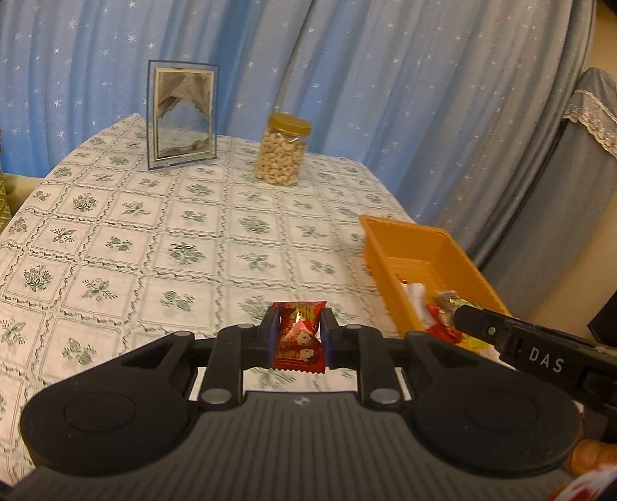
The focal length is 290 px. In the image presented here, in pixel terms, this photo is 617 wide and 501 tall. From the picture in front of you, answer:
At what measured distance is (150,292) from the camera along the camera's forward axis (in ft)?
1.007

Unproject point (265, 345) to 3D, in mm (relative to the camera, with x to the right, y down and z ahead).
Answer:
(-13, 36, 98)

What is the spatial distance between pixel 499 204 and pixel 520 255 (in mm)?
283

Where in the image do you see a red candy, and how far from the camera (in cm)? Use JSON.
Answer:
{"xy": [298, 337], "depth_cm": 13.7}

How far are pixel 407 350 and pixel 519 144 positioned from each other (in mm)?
1399

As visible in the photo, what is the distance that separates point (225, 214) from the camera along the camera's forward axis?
0.470 m

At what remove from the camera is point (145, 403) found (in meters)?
0.052

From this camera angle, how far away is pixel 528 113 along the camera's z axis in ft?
2.924

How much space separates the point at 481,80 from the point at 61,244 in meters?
1.271

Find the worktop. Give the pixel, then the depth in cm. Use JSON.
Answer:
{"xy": [154, 246], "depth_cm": 36.7}

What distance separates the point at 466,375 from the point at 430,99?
1095 millimetres

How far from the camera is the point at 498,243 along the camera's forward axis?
1.231 m

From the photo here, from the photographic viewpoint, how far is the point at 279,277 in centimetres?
39.6

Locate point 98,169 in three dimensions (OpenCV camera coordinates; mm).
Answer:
(-410, -150, 464)

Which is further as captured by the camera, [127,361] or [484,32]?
[484,32]

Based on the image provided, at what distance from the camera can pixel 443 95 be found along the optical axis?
0.878m

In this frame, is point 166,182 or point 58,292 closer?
point 58,292

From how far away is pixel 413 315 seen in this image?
1.029 ft

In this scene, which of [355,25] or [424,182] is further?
[424,182]
